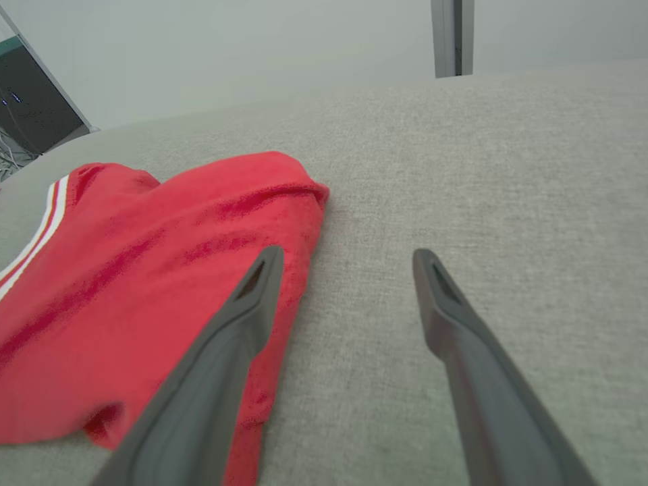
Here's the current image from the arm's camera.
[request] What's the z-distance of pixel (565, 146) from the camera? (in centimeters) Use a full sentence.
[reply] From the lens, pixel (565, 146) is about 17.7 cm away.
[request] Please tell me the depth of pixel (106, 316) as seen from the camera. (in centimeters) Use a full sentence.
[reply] Pixel (106, 316) is at a depth of 15.3 cm.
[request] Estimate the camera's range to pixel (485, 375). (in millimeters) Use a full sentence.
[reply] The camera is separated from pixel (485, 375) by 65 mm.
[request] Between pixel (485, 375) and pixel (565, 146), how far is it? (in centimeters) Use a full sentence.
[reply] The 3D distance between pixel (565, 146) and pixel (485, 375) comes to 17.5 cm.
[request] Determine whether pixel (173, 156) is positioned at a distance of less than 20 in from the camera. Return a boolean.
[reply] true
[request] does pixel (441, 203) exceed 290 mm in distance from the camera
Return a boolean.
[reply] false
